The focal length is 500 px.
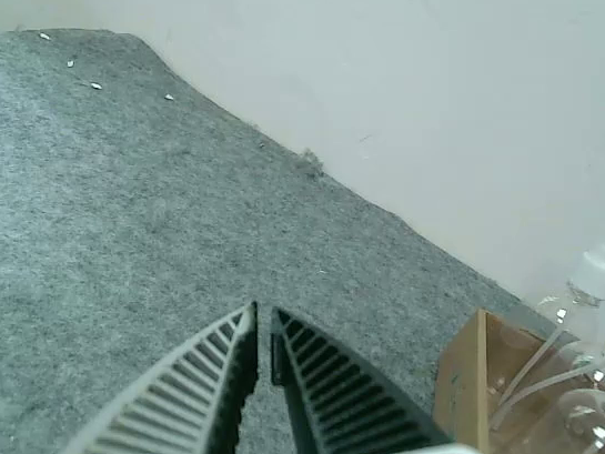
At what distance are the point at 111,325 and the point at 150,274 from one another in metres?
0.049

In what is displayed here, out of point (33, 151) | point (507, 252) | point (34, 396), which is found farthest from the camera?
point (507, 252)

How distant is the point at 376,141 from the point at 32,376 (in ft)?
1.250

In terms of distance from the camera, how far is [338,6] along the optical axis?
480 mm

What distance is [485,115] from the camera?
18.18 inches

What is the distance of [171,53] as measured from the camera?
0.590 metres

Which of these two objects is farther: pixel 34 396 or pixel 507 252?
pixel 507 252

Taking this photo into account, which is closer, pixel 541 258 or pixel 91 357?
pixel 91 357

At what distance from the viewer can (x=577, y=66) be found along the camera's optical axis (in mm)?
411

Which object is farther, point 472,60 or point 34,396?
point 472,60

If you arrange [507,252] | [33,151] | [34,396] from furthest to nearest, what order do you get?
[507,252], [33,151], [34,396]

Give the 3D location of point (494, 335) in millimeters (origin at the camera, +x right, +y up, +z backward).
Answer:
(130, -74, -337)

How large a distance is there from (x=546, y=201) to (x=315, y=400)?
438mm

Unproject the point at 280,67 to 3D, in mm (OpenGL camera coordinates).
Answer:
(-24, 170, -539)

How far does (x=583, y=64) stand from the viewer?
40.9cm

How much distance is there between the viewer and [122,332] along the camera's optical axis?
294mm

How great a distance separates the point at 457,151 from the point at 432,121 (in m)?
0.038

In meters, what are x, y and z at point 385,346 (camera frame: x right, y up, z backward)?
(0.063, -0.090, -0.374)

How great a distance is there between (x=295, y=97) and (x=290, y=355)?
1.534 feet

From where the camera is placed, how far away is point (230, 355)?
0.344 ft

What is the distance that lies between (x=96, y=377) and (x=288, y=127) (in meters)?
0.363

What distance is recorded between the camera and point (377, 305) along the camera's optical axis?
0.406 m

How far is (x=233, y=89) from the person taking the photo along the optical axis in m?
0.571
